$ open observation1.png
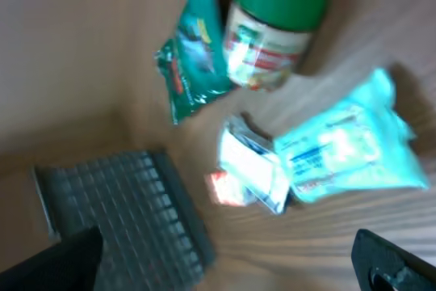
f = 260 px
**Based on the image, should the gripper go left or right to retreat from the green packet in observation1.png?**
left

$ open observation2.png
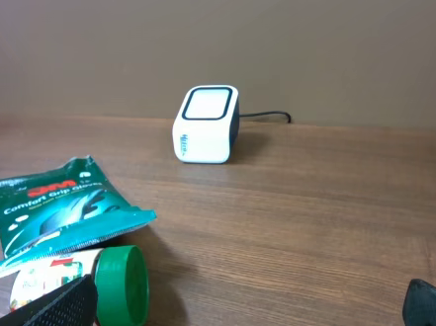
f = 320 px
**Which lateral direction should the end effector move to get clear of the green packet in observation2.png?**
right

